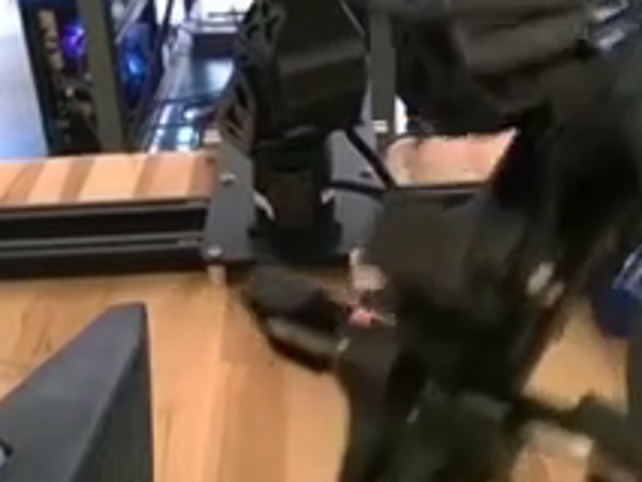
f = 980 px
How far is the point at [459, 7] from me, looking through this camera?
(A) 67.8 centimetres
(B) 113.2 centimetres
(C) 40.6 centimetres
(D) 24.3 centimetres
C
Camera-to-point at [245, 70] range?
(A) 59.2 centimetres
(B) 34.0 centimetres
A
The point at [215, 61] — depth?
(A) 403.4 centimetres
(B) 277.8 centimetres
B
